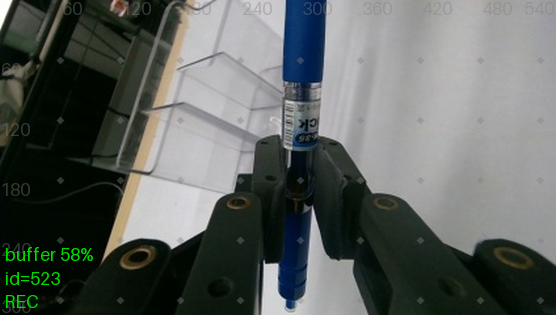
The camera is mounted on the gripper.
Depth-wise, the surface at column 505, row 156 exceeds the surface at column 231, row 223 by 7 cm.
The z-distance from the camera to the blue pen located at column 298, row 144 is 9 cm.
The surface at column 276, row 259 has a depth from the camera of 8 cm.
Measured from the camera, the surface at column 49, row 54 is 89 cm away.
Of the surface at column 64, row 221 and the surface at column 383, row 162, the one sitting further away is the surface at column 64, row 221.
